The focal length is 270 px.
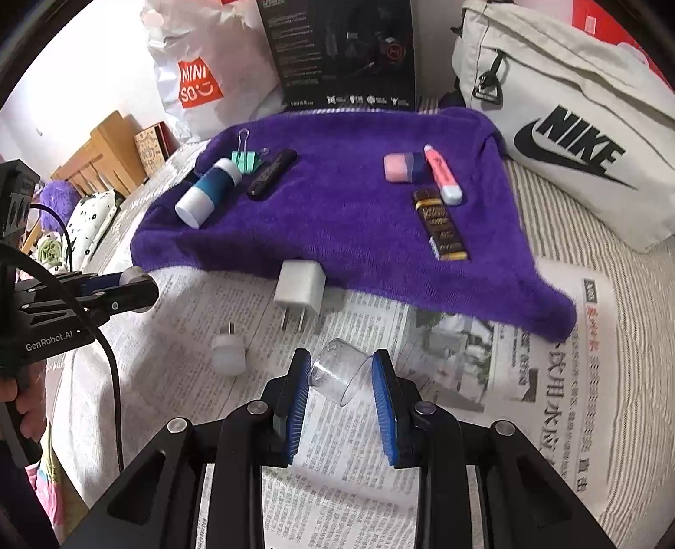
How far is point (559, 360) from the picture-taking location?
0.125 metres

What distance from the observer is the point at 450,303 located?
0.509 feet

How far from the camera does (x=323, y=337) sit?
6.67 inches

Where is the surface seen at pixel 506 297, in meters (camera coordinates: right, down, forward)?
(0.099, 0.012, 0.133)

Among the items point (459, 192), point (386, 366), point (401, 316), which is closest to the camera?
point (386, 366)

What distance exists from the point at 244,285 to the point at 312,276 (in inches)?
2.75

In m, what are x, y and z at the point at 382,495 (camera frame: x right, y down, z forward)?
(0.024, 0.118, 0.106)

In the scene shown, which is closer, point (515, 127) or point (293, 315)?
point (293, 315)

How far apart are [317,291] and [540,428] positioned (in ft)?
0.560

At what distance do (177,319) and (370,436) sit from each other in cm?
17.8

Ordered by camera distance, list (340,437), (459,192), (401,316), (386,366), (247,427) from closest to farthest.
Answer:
(247,427), (386,366), (340,437), (401,316), (459,192)

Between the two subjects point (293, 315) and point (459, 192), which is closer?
point (293, 315)

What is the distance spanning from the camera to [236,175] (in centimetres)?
25.9

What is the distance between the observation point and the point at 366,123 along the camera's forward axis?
26.9 centimetres

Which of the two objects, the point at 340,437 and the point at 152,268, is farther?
the point at 152,268

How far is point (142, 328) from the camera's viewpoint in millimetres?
196

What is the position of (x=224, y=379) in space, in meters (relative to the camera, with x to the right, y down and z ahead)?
(-0.078, 0.071, 0.161)

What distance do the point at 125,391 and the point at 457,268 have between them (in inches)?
10.71

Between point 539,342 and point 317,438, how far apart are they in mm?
154

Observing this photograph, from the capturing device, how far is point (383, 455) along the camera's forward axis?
0.397 feet

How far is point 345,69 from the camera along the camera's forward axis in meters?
0.299

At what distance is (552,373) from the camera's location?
4.80 inches

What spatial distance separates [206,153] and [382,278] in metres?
0.276
